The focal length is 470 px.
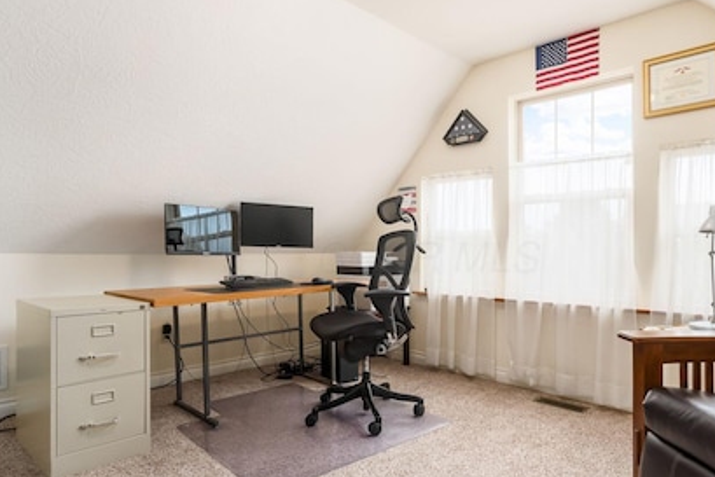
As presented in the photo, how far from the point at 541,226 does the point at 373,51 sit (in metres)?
1.62

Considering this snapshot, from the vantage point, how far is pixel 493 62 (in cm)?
350

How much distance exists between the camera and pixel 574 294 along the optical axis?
114 inches

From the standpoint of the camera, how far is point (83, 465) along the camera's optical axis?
90.2 inches

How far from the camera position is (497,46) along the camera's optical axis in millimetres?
3281

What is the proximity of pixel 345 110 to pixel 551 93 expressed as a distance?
1.46 meters

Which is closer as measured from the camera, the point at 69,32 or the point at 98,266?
the point at 69,32

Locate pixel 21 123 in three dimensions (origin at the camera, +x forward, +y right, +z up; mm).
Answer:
(2644, -1625, 564)

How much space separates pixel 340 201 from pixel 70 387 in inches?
94.8

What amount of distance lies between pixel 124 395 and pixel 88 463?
1.02 feet

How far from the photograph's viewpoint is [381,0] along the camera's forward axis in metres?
2.78

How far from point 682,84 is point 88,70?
10.3 ft

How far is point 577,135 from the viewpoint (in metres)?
3.02

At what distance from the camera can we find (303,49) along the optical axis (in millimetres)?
2961

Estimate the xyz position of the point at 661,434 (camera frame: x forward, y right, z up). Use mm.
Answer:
(1395, 1002, -645)

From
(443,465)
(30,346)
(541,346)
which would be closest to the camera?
(443,465)

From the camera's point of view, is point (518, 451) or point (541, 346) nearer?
point (518, 451)

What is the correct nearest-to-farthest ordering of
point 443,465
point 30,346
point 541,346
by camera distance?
point 443,465, point 30,346, point 541,346

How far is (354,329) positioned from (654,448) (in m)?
1.57

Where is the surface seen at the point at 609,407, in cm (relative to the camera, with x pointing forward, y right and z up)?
(267, 156, -105)

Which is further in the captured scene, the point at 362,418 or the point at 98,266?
the point at 98,266

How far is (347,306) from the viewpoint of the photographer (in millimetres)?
3022

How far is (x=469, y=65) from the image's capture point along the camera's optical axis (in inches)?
144
